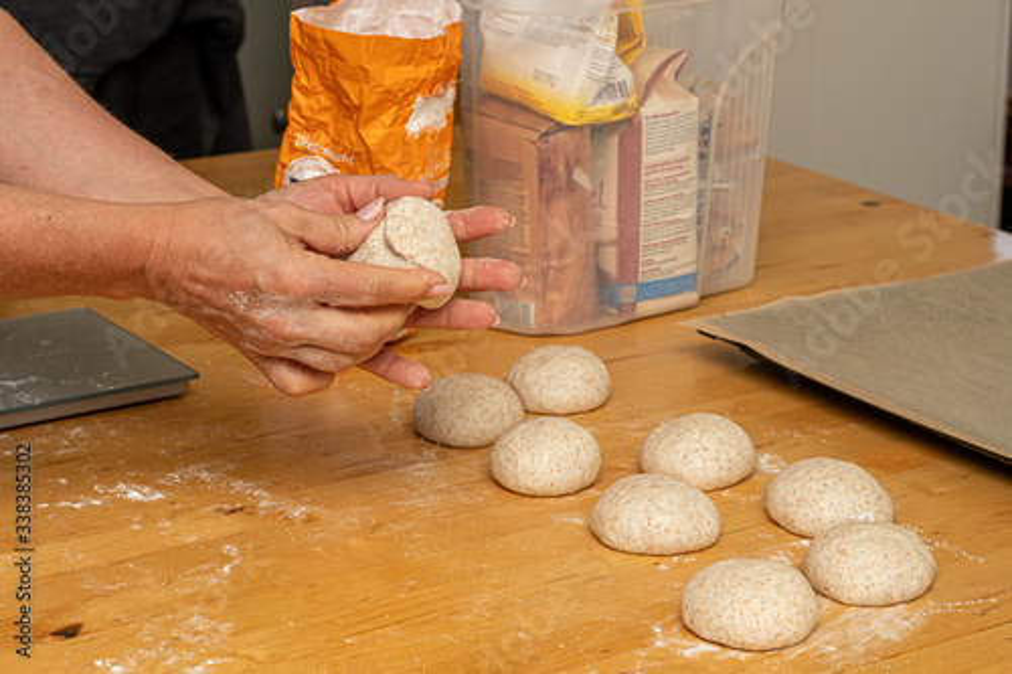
Q1. how far away is the cardboard box in container at pixel [539, 211] from the camera in this shot
I need it in centimeters. Round it. Tell me briefly.
A1. Somewhere near 114 cm.

Q2. How far does the round dough ball at pixel [749, 604] sit from the point at [359, 478] in centimeters? Round it. Tell me briefly.
A2. About 26 cm apart.

Q3. Between the point at [531, 59] and the round dough ball at pixel [749, 604], what's closest to the camera? Tell me briefly.
A3. That would be the round dough ball at pixel [749, 604].

Q4. How far does the point at [156, 379] lie from the point of view of this shot in centimeters? Round it. Tell me briefly.
A4. 110 cm, roughly.

Q5. What distance is there between the point at [531, 59] and the cardboard box in container at pixel [539, 211] in centimeters? Round it. Tell me briefly.
A5. roughly 10 cm

